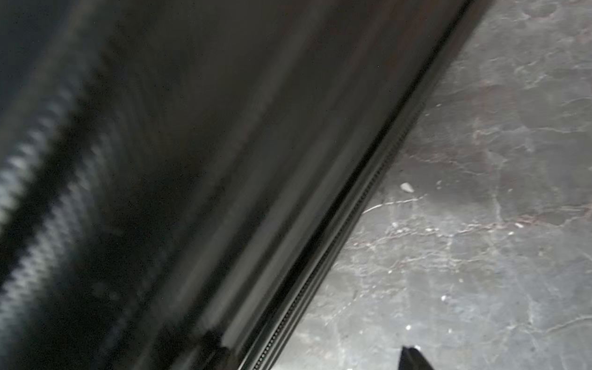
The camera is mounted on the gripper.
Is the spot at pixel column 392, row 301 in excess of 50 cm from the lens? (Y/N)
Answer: N
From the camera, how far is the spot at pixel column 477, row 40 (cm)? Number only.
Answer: 22.3
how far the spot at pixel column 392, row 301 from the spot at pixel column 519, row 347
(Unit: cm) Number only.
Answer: 8.1
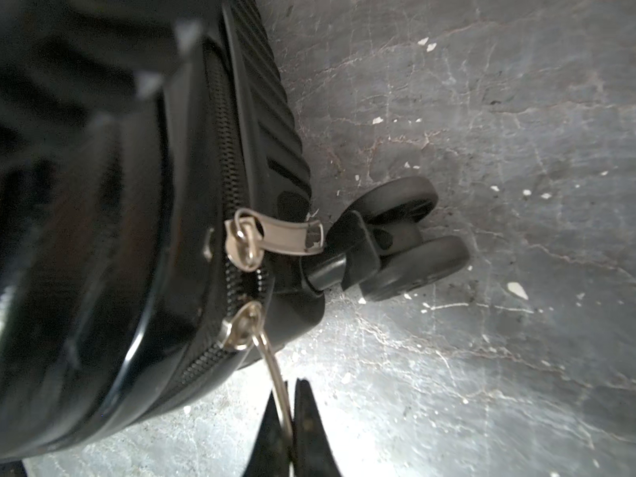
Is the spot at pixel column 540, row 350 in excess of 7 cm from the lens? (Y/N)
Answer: Y
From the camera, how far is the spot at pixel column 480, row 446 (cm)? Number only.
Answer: 13.6
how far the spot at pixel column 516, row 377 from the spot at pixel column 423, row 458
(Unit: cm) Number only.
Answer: 6.1
